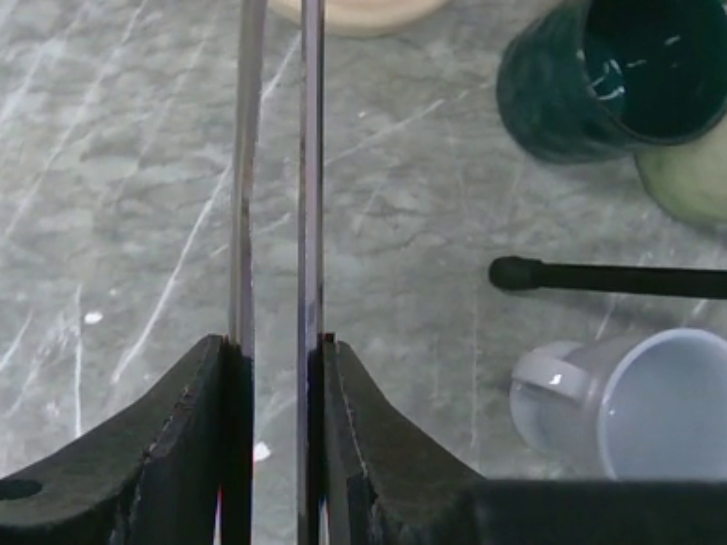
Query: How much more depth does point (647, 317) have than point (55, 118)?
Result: 10.2 cm, approximately.
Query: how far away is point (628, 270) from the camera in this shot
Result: That's 35.4 cm.
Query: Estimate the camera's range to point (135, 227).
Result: 35.2 cm, roughly.
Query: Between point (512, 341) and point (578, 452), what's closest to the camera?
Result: Looks like point (578, 452).
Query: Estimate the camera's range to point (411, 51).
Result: Roughly 39.8 cm from the viewpoint.
